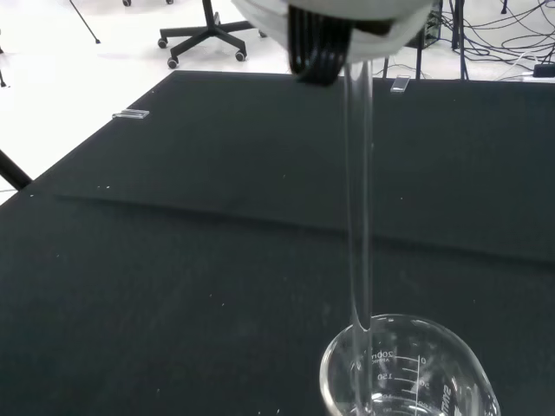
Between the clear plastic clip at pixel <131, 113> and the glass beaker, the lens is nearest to the glass beaker.
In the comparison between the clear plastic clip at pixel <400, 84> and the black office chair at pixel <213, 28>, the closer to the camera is the clear plastic clip.
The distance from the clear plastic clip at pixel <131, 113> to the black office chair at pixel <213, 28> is 2392 mm.
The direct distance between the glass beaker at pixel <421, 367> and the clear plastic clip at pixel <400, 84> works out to 500 mm.
